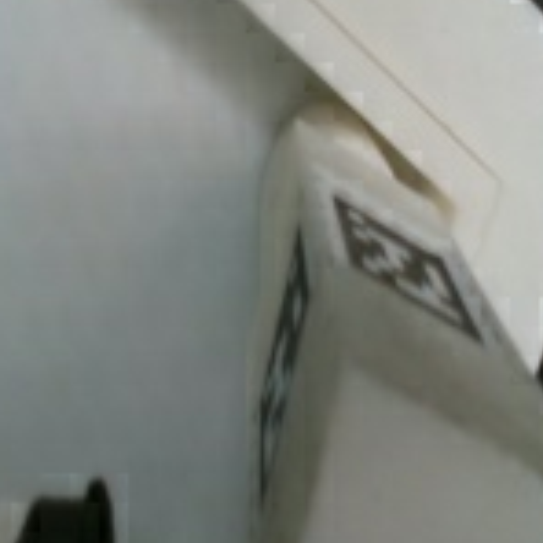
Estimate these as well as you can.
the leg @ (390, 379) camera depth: 6 cm
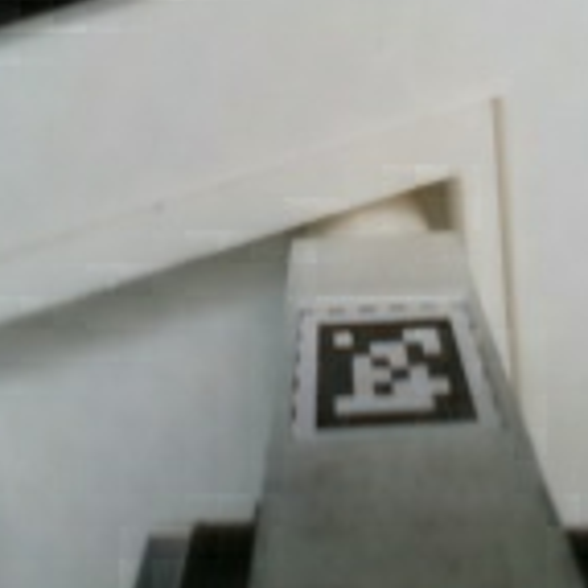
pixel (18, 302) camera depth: 13 cm
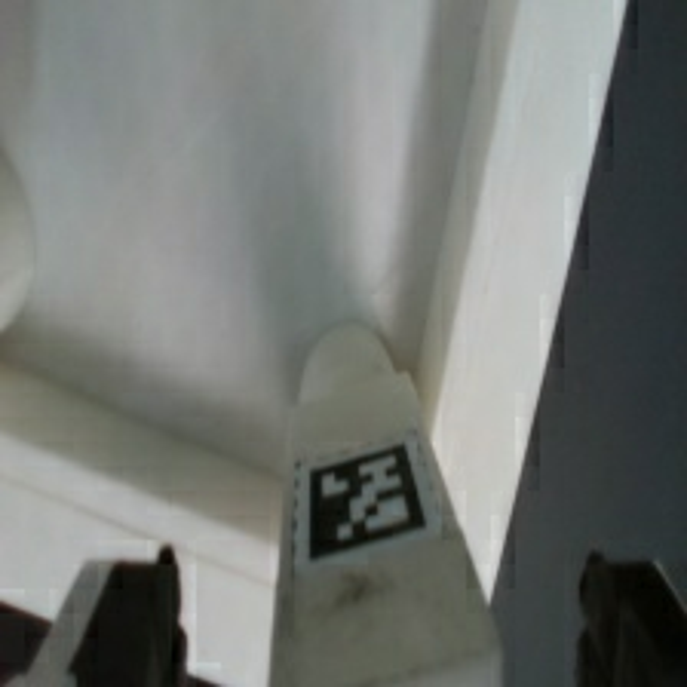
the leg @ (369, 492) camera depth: 9 cm
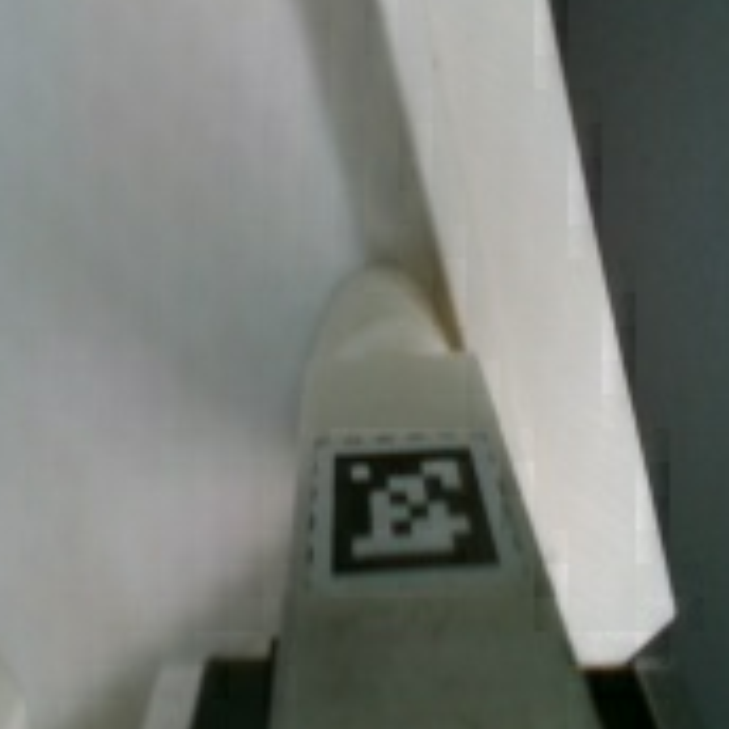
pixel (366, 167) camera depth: 15 cm
